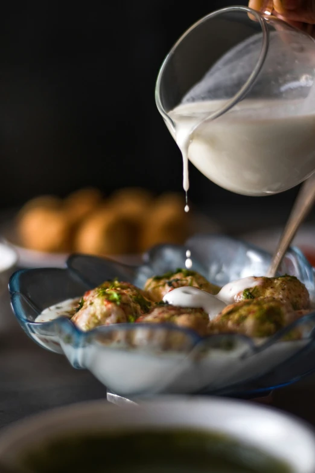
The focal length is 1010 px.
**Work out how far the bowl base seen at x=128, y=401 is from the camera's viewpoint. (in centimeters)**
64.4 centimeters

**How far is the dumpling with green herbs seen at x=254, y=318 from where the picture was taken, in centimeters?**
61.4 centimeters

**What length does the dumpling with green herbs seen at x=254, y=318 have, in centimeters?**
5.3 centimeters

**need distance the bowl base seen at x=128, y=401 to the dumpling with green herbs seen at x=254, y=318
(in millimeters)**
100 millimeters

